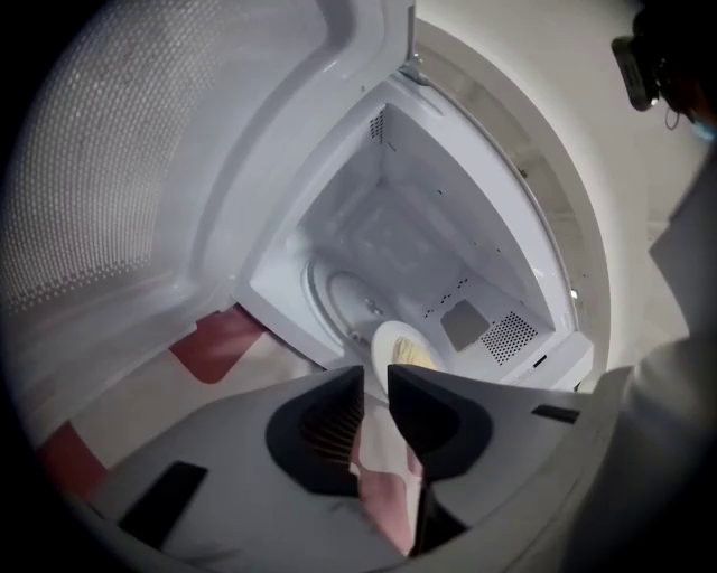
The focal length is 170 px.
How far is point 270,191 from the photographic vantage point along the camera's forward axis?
0.083 meters

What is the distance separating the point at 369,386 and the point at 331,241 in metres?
0.266

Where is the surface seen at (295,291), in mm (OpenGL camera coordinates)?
(-72, -8, -164)

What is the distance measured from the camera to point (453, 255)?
1.158 ft

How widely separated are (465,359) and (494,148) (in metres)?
0.256

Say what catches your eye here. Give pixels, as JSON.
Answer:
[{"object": "plate", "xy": [384, 345]}]

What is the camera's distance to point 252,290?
0.419ft

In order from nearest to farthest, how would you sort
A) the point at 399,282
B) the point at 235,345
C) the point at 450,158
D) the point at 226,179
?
the point at 226,179, the point at 450,158, the point at 235,345, the point at 399,282

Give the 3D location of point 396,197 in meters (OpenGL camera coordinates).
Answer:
(0.061, 0.174, -0.318)

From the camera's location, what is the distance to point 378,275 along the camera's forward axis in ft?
1.259

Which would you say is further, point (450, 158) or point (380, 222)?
point (380, 222)

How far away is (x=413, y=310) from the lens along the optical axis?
1.311ft

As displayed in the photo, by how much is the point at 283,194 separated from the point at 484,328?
299mm

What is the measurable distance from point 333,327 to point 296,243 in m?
0.119

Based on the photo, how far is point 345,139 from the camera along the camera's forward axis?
0.090 metres

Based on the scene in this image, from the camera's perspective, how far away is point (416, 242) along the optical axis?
35.3 cm

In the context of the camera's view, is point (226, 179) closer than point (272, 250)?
Yes

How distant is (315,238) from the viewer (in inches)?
10.41
